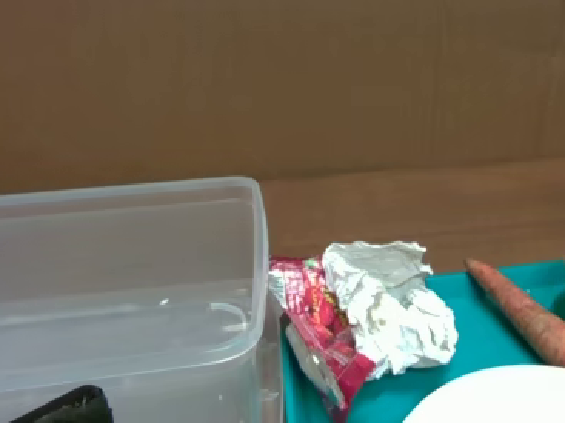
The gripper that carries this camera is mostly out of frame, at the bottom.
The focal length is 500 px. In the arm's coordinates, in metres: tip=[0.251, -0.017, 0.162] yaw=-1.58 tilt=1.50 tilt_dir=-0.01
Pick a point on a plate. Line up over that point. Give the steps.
Plate: pixel (468, 422)
Where the gripper would land: below the picture
Gap right in the picture ≈ 0.065 m
Gap up in the picture ≈ 0.126 m
Picture right, in the arm's axes = (cos(yaw), sin(yaw)) = (cos(-1.58), sin(-1.58)) = (-0.009, -1.000)
Picture up, in the arm's axes = (-sin(yaw), cos(yaw)) = (1.000, -0.009)
Move = gap right × picture right + gap up × picture up = 0.065 × (-0.009, -1.000) + 0.126 × (1.000, -0.009) = (0.125, -0.066) m
Target = tip + move = (0.251, -0.017) + (0.125, -0.066) = (0.376, -0.083) m
Length of the move = √(0.125² + (-0.066)²) = 0.141 m
Already lined up (within 0.02 m)? 0.141 ≥ 0.02, so no
